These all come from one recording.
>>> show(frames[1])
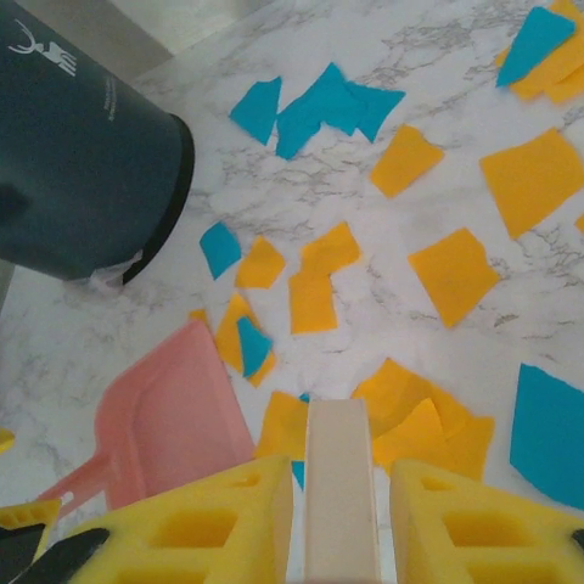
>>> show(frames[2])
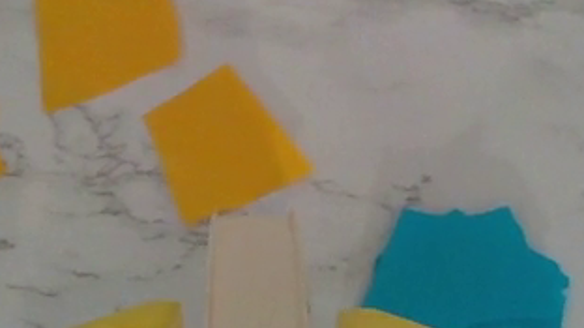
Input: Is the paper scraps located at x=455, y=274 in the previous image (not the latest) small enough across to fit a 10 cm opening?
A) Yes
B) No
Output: A) Yes
